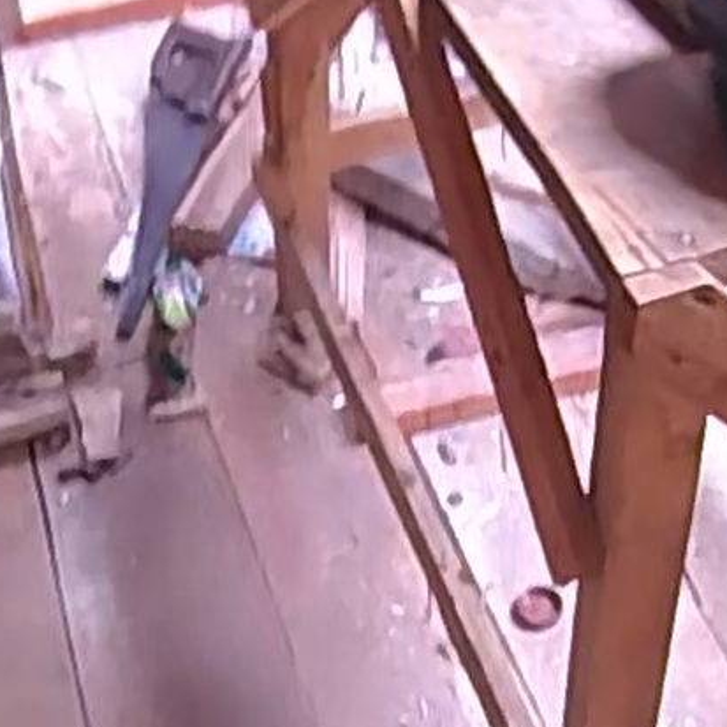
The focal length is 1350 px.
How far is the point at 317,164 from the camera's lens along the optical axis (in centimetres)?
125.0

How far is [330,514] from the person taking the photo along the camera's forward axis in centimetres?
127.9

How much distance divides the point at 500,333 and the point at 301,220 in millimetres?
552

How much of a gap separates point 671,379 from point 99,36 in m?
1.393

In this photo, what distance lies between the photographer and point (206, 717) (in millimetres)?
1182

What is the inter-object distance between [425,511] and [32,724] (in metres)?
0.390

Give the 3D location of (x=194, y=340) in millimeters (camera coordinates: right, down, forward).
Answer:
(-172, -24, 1433)

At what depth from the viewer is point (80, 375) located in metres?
1.429

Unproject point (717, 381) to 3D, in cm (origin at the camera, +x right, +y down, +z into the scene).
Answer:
(16.9, 0.8, 63.0)

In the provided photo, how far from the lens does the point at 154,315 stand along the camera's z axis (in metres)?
1.480

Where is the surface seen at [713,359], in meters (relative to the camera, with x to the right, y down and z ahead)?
(0.163, -0.002, 0.615)

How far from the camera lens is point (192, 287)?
148.0cm

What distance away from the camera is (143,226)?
1.569 m

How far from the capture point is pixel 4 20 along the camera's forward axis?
1817 millimetres

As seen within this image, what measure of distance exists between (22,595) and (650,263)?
0.874m

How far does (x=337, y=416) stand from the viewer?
1.366m

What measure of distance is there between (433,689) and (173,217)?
0.645m

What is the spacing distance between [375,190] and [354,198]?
0.031m
